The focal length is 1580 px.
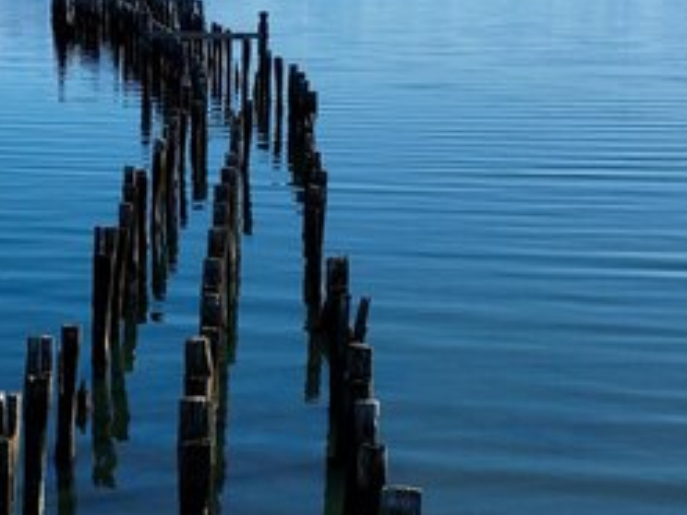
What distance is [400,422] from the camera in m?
13.2

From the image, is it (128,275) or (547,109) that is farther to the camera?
(547,109)

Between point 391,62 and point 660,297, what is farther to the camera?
point 391,62

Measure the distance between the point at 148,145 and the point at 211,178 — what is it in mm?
3580

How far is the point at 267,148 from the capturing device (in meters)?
31.0

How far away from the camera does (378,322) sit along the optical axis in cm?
1637

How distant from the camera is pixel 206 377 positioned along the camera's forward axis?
953cm

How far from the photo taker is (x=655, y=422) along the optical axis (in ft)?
43.5

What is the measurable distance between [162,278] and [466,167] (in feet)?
31.1

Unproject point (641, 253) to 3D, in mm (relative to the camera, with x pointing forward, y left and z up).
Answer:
(19616, -3583, 57)

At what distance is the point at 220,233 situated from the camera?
13206mm

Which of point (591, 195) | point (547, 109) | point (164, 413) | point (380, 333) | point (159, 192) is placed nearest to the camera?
point (164, 413)

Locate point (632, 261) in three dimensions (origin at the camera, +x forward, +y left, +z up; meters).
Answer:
(19.14, -3.40, -0.04)

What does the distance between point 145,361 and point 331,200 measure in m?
9.22

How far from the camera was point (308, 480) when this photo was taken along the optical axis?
38.9 feet

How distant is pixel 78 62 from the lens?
48442 millimetres

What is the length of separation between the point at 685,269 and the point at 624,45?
4143 cm

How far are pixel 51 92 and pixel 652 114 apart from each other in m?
14.4

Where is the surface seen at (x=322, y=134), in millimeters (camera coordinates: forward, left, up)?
(31136, 413, 2427)

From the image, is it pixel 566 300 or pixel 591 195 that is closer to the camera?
pixel 566 300

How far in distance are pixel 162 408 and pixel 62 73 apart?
31912 millimetres

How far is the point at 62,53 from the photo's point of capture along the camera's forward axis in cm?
5062

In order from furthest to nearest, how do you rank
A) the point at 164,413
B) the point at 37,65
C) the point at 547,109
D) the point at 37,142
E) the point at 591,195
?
the point at 37,65 > the point at 547,109 > the point at 37,142 > the point at 591,195 > the point at 164,413
